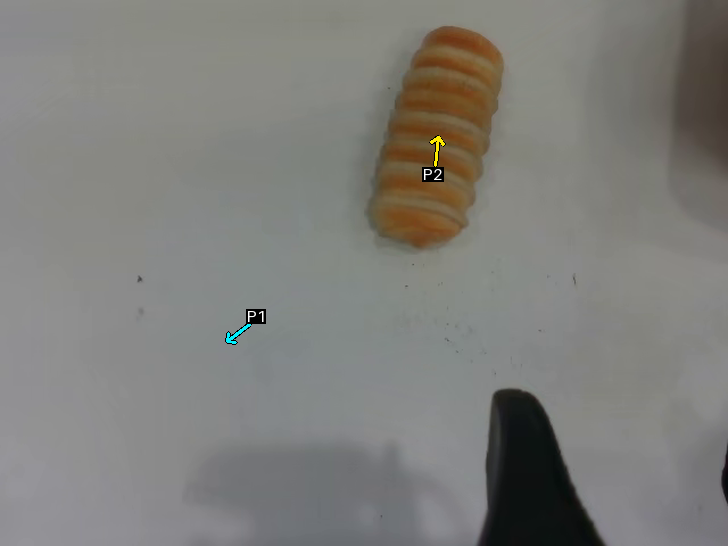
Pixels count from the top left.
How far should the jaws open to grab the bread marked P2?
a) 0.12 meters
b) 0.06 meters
b
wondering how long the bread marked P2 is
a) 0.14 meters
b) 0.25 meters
a
